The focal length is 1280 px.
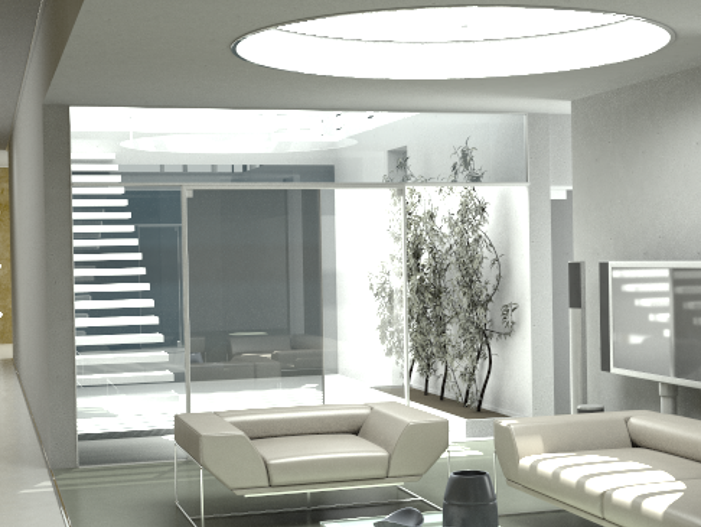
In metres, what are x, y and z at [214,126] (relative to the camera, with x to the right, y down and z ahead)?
(-1.05, -1.06, 9.91)

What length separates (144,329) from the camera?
9.76 metres

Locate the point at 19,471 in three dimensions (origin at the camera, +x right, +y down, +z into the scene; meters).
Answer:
(-2.44, 1.53, 9.51)

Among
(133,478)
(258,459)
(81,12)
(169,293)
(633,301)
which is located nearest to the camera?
(81,12)

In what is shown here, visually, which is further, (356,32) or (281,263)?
(281,263)

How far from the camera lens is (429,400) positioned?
1238 centimetres

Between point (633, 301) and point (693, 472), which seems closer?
point (693, 472)

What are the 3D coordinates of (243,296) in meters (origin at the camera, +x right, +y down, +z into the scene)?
(-0.83, 0.26, 9.93)

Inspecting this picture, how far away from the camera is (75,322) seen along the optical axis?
31.6 feet

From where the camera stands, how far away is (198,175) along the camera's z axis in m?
9.87

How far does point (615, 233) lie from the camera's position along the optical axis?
361 inches

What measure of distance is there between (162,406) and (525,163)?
141 inches

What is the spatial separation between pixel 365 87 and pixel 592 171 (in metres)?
1.90

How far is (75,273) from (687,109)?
15.0 ft

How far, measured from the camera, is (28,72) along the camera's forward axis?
1197cm

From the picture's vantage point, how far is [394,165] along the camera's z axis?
10308 mm

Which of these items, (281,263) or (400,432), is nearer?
(400,432)

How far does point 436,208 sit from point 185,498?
4.63 m

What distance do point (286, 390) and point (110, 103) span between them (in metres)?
2.57

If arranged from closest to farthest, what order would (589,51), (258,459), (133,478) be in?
(258,459) < (589,51) < (133,478)

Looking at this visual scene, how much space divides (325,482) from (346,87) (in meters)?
2.90

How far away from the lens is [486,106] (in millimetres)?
10093

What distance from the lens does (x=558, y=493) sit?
6.54 m
